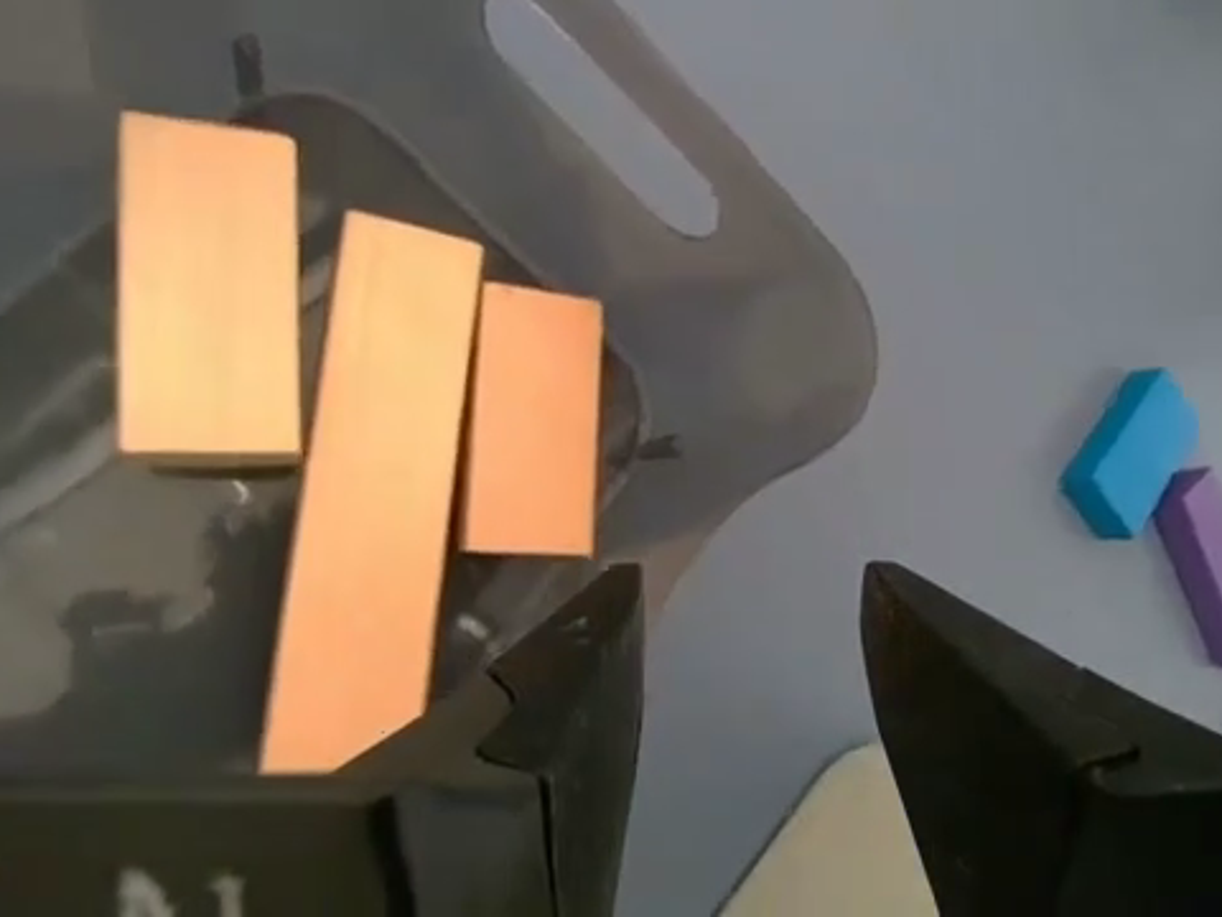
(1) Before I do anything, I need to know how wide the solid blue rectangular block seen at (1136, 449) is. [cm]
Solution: About 3.1 cm across.
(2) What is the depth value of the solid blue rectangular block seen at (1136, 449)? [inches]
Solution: Depth: 11.2 in.
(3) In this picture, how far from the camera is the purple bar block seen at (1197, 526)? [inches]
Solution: Maybe 11.6 in.
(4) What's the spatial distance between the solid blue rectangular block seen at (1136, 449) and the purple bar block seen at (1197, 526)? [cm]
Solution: That's roughly 4.1 cm.
